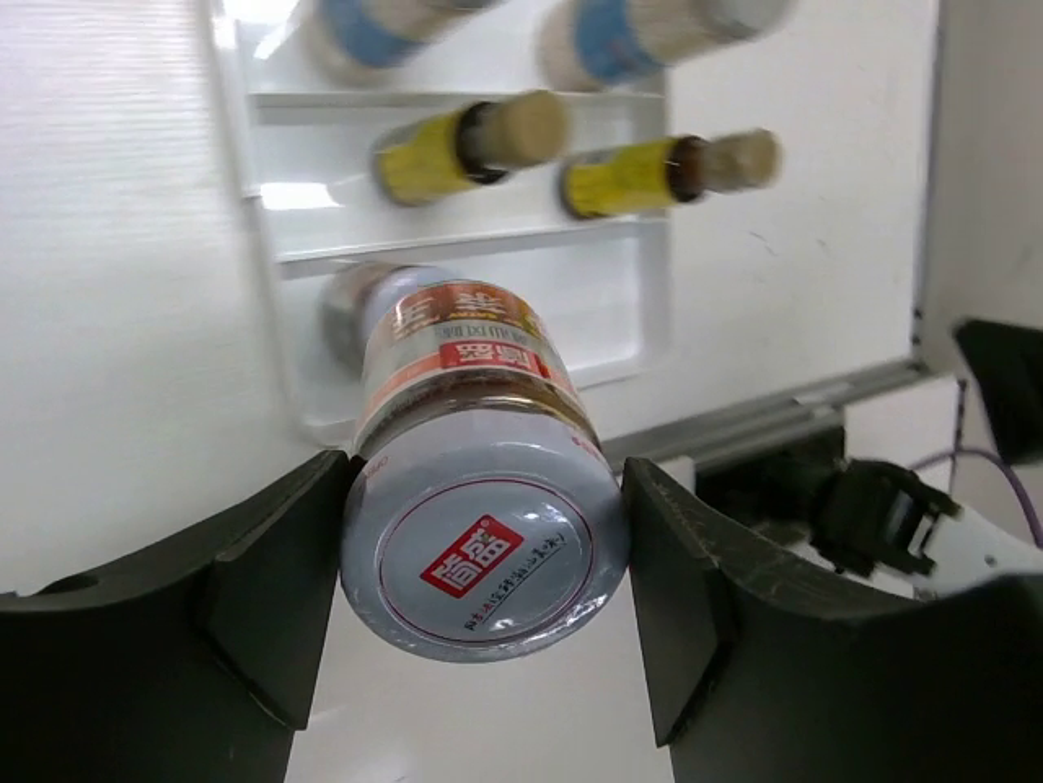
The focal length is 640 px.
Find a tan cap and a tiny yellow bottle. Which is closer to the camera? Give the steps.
Tan cap: pixel (527, 126), depth ~ 24.5 cm
Tiny yellow bottle: pixel (664, 172), depth ~ 34.4 cm
Comparison: 24.5 < 34.4
Closer to the camera: tan cap
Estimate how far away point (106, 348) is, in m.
0.328
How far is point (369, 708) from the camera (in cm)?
43.3
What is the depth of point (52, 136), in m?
0.301
